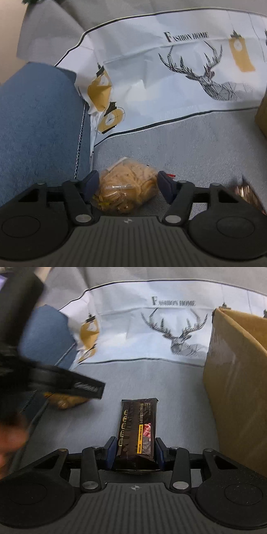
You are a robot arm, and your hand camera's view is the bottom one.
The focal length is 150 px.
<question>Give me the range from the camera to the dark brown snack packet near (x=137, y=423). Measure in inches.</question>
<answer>approximately 6 inches</answer>
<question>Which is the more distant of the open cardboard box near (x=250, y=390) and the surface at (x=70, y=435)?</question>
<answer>the surface at (x=70, y=435)</answer>
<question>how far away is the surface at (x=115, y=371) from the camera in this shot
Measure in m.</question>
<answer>approximately 0.29 meters</answer>
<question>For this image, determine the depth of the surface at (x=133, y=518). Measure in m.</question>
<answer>approximately 0.04 meters</answer>
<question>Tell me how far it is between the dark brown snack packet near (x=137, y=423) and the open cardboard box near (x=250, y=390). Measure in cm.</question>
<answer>approximately 11 centimeters</answer>
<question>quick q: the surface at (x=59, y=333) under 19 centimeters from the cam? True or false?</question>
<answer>false</answer>
